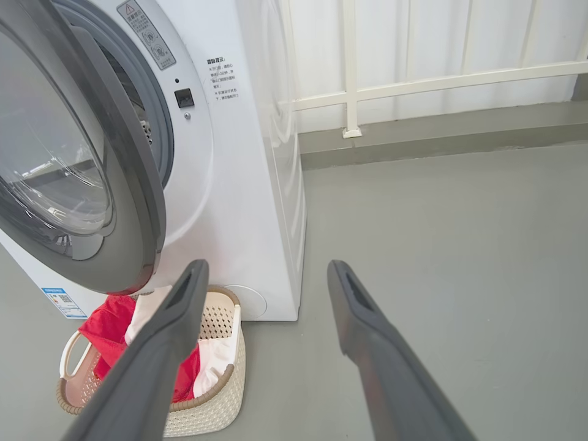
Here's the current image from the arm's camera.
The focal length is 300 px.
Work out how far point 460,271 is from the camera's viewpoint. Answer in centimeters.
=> Around 66.4 cm
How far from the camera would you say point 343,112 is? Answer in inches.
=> Around 46.4 in
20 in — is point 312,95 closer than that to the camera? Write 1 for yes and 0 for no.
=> 0
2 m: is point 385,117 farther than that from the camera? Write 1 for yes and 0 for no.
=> 0
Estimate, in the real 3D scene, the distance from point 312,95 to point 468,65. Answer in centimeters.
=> Around 52.1 cm
